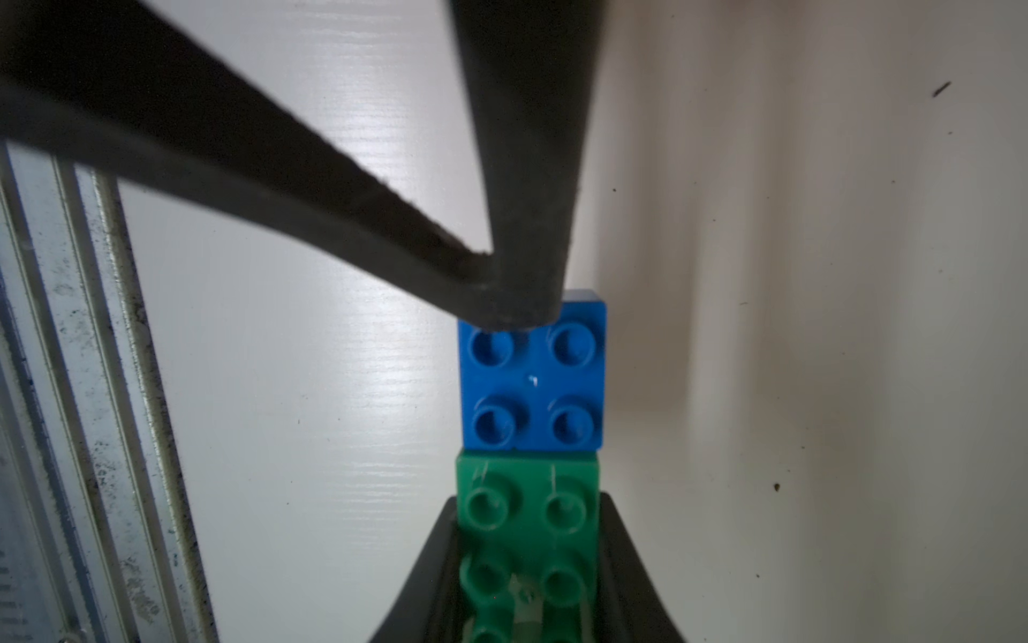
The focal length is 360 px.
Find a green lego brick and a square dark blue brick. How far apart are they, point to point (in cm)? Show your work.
Green lego brick: pixel (526, 496), depth ≈ 7.8 cm
Square dark blue brick: pixel (530, 376), depth ≈ 7.8 cm
Difference in the image plane ≈ 2.4 cm
Depth difference = 7.8 - 7.8 = 0.0 cm
Straight-line distance = √(difference in the image plane² + depth difference²) = √(2.4² + 0.0²) = 2.4 cm
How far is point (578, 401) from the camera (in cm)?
7.7
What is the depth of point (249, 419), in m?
0.188
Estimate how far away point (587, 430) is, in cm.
7.7
